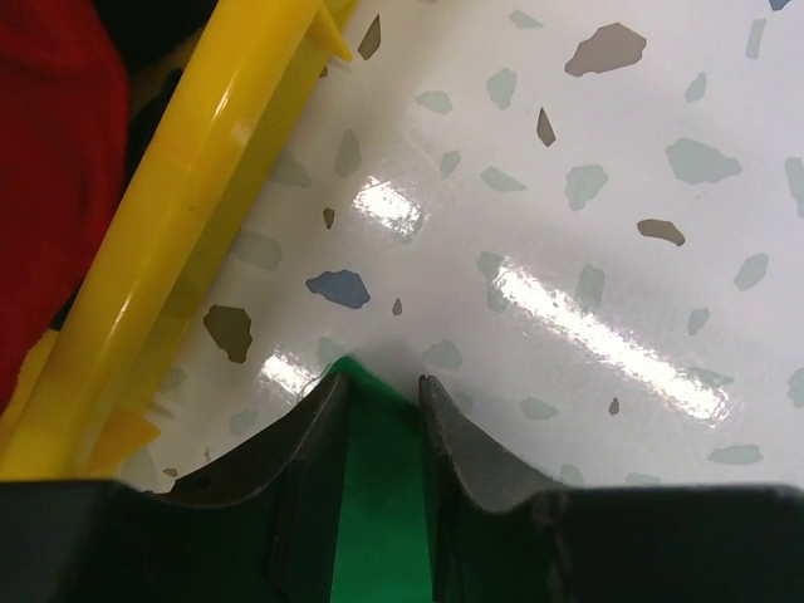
- If you use the yellow tray at pixel (73, 420) as a reference, is the green cloth at pixel (381, 559) on the left or the right in the photo?
= right
- Compared to the green cloth at pixel (381, 559), is the yellow tray at pixel (73, 420) down or up on screen?
= up
- To get the green cloth at pixel (381, 559) over to the yellow tray at pixel (73, 420), would it have to move closer to the camera or farther from the camera?
= closer
